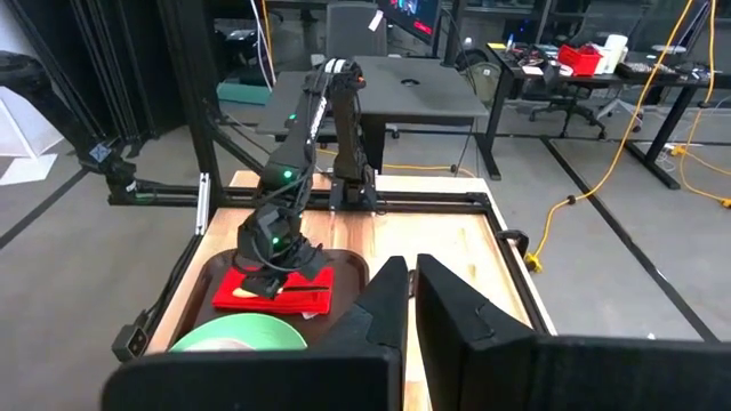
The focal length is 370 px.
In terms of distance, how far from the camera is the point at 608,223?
8.043 feet

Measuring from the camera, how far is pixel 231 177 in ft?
3.708

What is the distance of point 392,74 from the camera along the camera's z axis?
1530 millimetres

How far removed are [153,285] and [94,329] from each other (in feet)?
0.968

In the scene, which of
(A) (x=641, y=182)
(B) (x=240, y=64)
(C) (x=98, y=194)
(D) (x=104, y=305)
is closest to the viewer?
(D) (x=104, y=305)

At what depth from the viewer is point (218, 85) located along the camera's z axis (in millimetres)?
3448

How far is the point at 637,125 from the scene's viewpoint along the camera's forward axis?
3.630 meters

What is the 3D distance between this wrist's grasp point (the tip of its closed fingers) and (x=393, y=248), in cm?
79.8

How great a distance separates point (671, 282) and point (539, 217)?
0.779 m

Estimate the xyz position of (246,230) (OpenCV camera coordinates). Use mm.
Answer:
(-188, 33, 547)

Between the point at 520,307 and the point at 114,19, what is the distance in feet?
9.863

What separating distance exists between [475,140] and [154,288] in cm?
271.1

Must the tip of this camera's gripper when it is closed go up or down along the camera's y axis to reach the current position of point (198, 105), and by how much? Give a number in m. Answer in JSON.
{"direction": "up", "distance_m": 0.245}

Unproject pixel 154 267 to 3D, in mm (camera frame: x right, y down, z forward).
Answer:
(-1156, 319, 1941)

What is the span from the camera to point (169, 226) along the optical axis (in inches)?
87.22

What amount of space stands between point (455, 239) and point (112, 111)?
292.3 centimetres

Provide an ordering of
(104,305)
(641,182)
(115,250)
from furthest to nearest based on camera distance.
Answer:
(641,182), (115,250), (104,305)

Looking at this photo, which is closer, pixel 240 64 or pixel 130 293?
pixel 130 293

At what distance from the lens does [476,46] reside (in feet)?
12.235

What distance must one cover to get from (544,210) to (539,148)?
0.943 m

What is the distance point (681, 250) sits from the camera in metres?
2.247

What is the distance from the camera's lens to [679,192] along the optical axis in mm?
2775

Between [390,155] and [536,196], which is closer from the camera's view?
[536,196]

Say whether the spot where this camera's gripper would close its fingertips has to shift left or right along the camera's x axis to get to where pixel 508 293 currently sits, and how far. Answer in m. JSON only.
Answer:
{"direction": "right", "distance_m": 0.284}

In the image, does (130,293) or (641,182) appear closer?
(130,293)

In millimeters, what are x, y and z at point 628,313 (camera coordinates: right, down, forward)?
(1301, 538, 1854)

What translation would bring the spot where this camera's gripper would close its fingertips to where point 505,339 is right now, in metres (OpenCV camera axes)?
(0.011, 0.002, -0.051)
